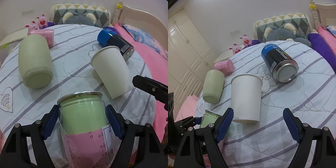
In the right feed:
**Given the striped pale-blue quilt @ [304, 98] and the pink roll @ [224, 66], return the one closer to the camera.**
The striped pale-blue quilt.

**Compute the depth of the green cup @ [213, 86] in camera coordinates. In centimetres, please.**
23.2 centimetres.

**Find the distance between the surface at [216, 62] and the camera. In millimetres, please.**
1500 millimetres.

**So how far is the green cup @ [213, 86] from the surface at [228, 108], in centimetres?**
15.6 centimetres.

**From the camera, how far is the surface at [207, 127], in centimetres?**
6.6 centimetres.

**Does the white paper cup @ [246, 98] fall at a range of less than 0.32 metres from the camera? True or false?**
True.

